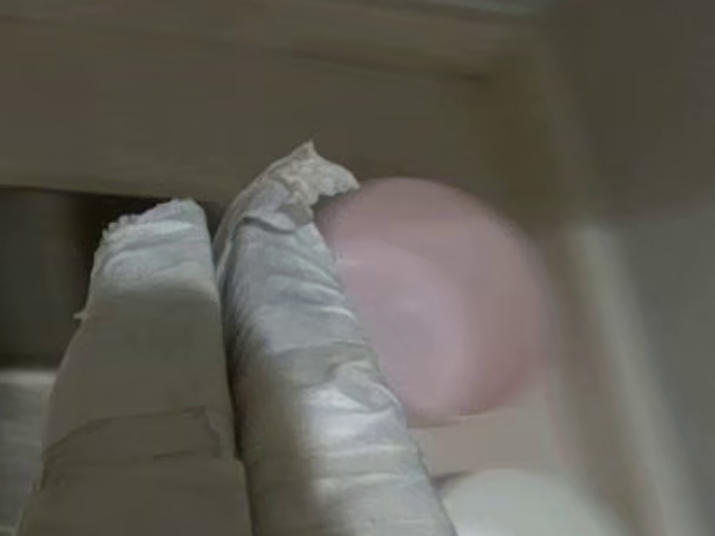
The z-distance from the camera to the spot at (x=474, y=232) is 56.7 cm.
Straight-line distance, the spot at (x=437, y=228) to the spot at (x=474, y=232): 1.7 cm.
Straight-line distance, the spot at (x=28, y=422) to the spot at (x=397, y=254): 26.6 cm.
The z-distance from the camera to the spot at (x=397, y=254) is 56.2 cm.
